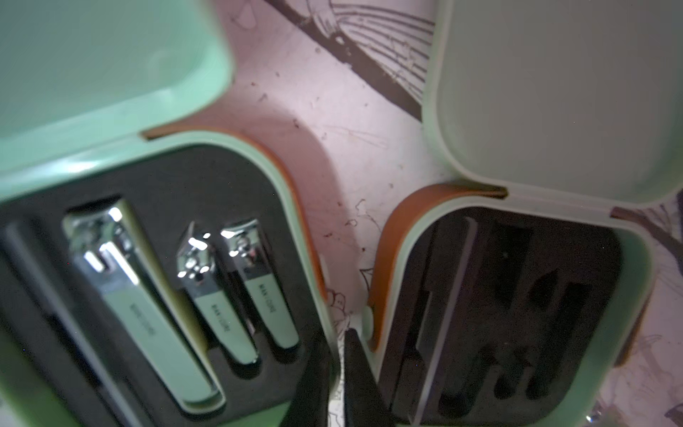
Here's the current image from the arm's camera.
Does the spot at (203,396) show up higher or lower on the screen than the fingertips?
Lower
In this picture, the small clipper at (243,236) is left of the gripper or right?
Left
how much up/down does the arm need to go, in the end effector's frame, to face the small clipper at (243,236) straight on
Up 4.6cm
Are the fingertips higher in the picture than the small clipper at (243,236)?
No
